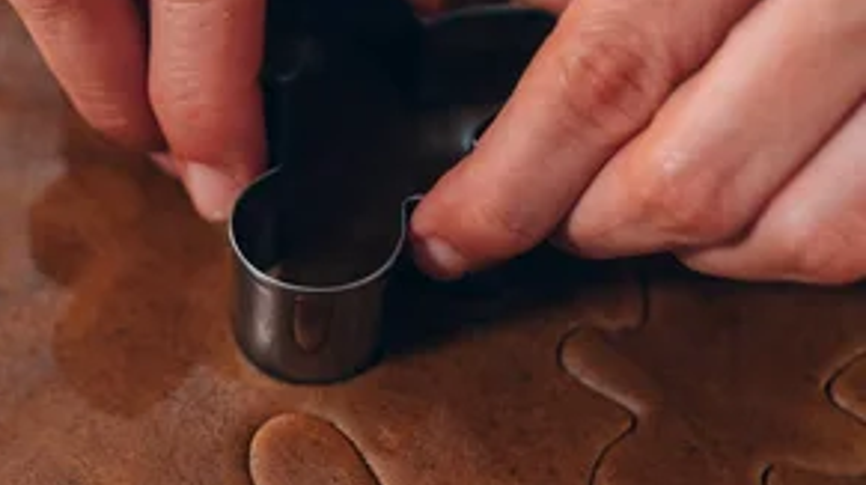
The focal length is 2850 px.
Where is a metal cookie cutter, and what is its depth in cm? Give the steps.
Position in the image: (355, 153)
Endpoints: (275, 373), (409, 7)
Span in pixels = sqrt((409 - 275)^2 + (373 - 7)^2) = 390 px
Physical span: about 5.3 cm
Distance from the camera = focal length * physical span / span in pixels = 2850 * 5.3 / 390 = 38.7 cm
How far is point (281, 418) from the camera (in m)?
0.380
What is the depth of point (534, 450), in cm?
37.6
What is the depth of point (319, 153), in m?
0.388
